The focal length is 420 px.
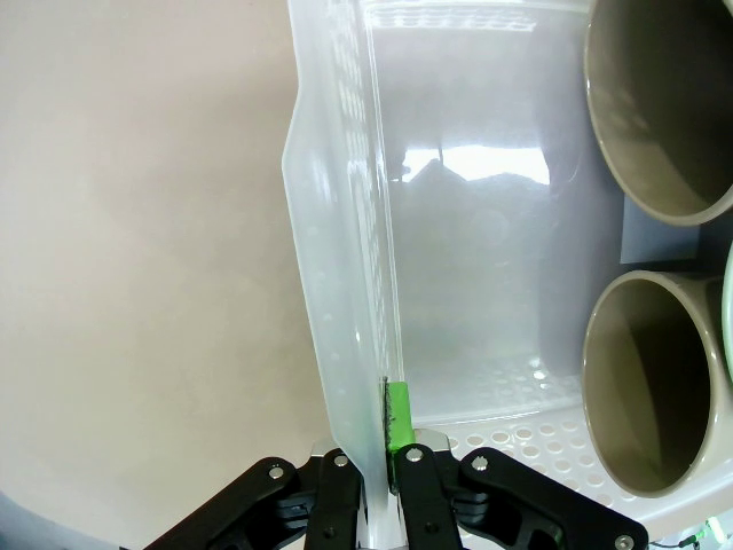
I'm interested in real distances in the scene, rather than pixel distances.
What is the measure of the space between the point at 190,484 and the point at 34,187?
0.636 feet

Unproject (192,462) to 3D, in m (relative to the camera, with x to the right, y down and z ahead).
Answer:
(-0.101, 0.106, 0.213)

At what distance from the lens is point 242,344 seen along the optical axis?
0.600 feet

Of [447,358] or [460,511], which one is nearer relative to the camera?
[460,511]

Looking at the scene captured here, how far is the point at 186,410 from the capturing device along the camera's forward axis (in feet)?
0.65

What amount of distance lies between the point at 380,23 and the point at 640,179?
11.4 cm

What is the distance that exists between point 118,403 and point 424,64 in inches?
9.09

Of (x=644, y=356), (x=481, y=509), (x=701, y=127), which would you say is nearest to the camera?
(x=481, y=509)

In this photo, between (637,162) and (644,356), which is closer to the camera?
(637,162)

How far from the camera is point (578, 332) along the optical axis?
0.17 meters

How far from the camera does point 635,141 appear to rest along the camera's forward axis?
135 millimetres

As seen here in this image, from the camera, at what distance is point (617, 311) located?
0.16 meters

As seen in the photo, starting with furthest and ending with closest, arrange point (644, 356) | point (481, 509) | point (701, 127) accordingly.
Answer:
1. point (644, 356)
2. point (701, 127)
3. point (481, 509)

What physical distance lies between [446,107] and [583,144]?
2.29 inches

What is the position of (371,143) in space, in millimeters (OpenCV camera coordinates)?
(2, -51, 148)

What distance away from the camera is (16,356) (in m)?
0.20

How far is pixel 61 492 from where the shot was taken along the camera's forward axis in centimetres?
24.6

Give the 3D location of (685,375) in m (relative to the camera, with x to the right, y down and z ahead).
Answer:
(0.148, 0.044, 0.148)

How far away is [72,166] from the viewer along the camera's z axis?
0.16 metres

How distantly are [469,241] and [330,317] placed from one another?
9.3 centimetres

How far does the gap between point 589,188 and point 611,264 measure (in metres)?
0.04

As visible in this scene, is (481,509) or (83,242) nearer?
(481,509)

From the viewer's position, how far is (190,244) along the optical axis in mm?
167
